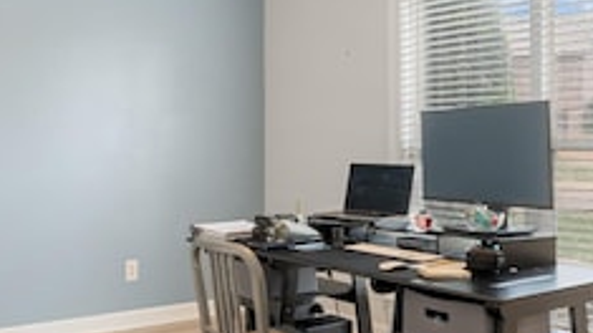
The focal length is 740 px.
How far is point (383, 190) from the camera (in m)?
3.334
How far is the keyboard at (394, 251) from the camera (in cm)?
277.9
